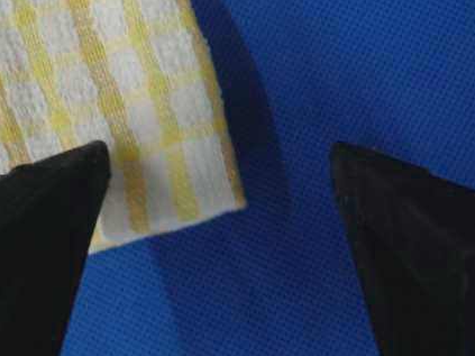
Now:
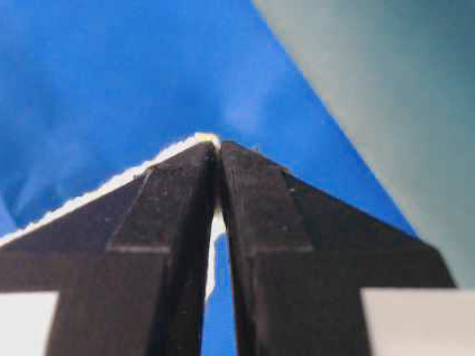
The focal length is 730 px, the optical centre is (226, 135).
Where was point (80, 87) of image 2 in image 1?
out of view
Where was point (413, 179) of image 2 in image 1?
out of view
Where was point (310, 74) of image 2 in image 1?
out of view
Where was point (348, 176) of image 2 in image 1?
out of view
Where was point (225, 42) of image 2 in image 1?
out of view
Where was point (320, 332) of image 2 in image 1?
on the gripper
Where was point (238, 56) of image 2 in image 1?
out of view
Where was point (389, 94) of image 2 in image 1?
out of view
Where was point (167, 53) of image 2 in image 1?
out of view
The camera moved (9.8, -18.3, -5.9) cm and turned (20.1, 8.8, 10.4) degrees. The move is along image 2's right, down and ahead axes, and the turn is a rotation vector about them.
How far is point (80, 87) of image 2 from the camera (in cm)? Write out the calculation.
Same point in image 1: out of view, so can't triangulate
Depth ≈ 34.1 cm
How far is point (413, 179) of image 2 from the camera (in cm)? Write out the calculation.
Same point in image 1: out of view, so can't triangulate
Depth ≈ 31.9 cm
